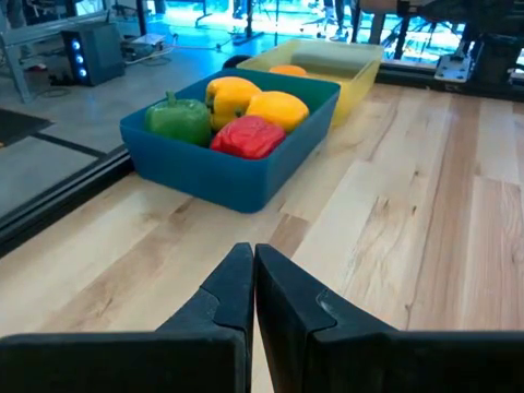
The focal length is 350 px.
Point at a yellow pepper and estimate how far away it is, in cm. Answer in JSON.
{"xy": [277, 107], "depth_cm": 41.5}
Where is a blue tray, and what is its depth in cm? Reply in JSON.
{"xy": [236, 181], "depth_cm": 34.1}
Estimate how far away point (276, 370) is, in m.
0.079
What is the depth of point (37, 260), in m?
0.319
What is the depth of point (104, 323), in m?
0.263
